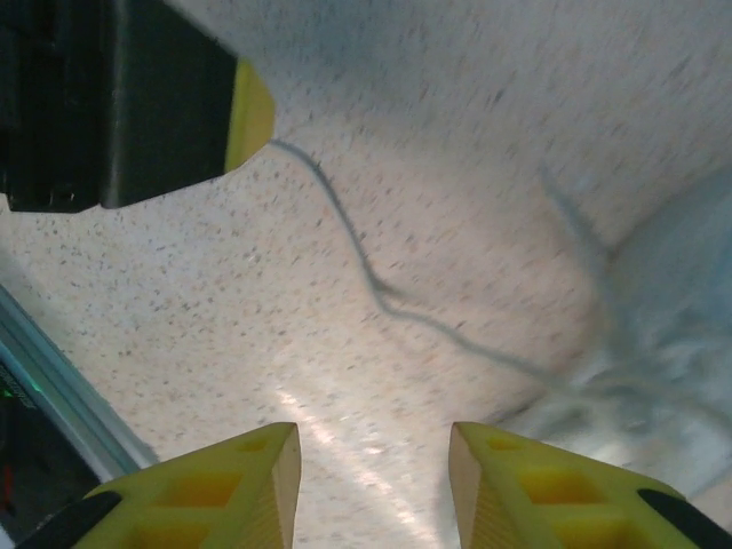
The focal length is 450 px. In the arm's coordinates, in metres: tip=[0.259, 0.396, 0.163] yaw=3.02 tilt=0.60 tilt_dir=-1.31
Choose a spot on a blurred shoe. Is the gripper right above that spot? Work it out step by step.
Blurred shoe: pixel (675, 366)
Going straight down, the gripper lands at: (443, 368)
Gap right in the image: about 0.092 m
Gap up in the image: about 0.007 m
Image right, in the arm's axes = (cos(yaw), sin(yaw)) = (cos(3.02), sin(3.02)) = (-0.993, 0.121)
Image up, in the arm's axes = (-sin(yaw), cos(yaw)) = (-0.121, -0.993)
Move = gap right * image right + gap up * image up = 0.092 * (-0.993, 0.121) + 0.007 * (-0.121, -0.993) = (-0.092, 0.004) m
Target = tip + move = (0.259, 0.396) + (-0.092, 0.004) = (0.167, 0.400) m
Length of the move = sqrt((-0.092)^2 + 0.004^2) = 0.092 m
Lined up (within 0.02 m)? 0.092 >= 0.02, so no
